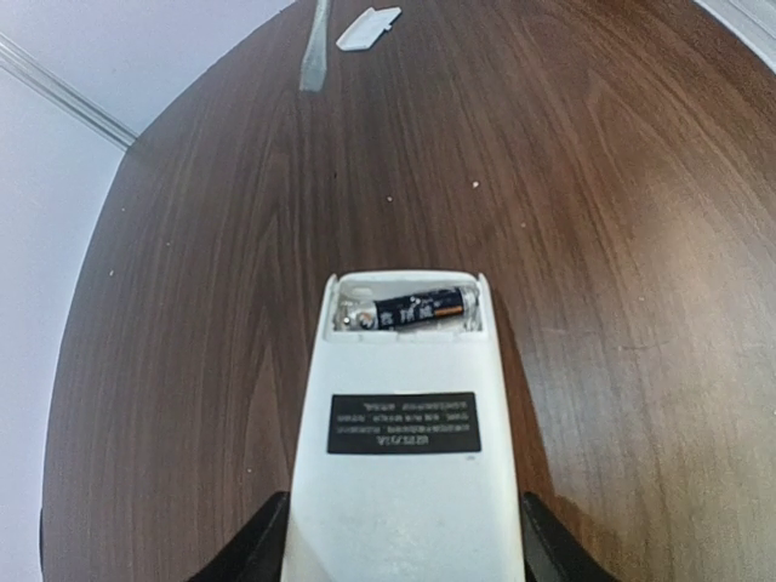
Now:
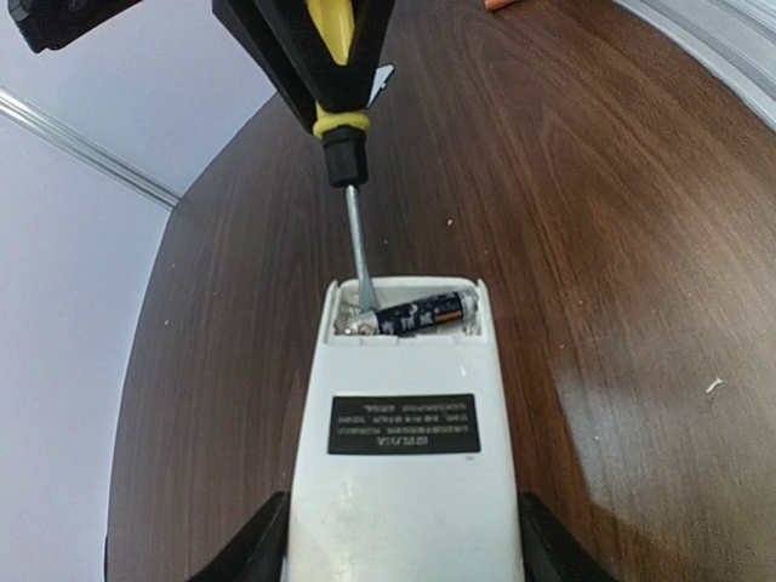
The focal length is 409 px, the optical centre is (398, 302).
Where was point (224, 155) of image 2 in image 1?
[190, 93]
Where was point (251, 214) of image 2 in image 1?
[218, 156]
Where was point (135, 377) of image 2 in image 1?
[74, 333]
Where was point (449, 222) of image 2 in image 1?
[474, 184]
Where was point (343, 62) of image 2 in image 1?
out of view
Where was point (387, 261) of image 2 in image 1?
[391, 221]
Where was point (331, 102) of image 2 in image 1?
moved
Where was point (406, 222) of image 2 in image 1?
[418, 178]
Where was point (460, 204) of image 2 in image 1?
[488, 164]
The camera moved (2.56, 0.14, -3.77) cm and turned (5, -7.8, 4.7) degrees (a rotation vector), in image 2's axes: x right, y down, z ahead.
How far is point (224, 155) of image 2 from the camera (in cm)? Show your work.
Match in image 1: (190, 93)
Lens distortion: too large to triangulate
Estimated depth ≈ 58.4 cm
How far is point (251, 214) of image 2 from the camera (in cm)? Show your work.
Match in image 1: (218, 156)
Lens distortion: too large to triangulate
Estimated depth ≈ 38.5 cm
